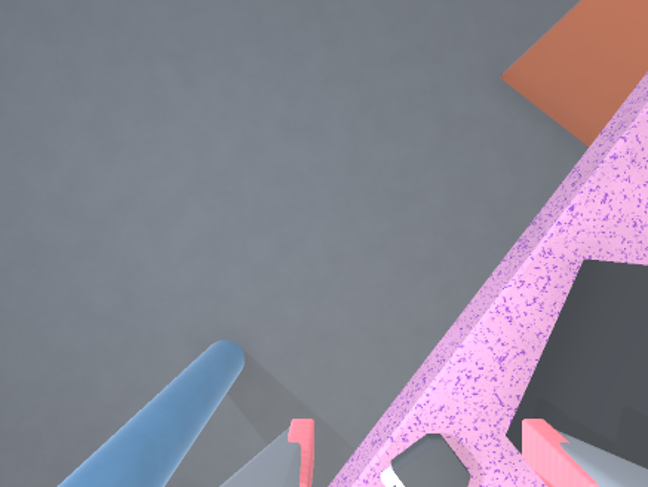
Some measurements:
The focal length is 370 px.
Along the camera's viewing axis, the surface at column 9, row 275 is 85 centimeters out.
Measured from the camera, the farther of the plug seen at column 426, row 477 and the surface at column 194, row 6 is the surface at column 194, row 6.
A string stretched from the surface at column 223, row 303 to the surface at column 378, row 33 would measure 69 centimeters.
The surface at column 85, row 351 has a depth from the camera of 85 centimeters.
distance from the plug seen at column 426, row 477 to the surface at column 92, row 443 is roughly 93 centimeters
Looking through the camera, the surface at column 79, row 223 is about 84 centimeters away.
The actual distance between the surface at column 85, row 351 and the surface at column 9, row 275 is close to 24 centimeters.
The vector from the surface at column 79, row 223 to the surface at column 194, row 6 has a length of 54 centimeters.
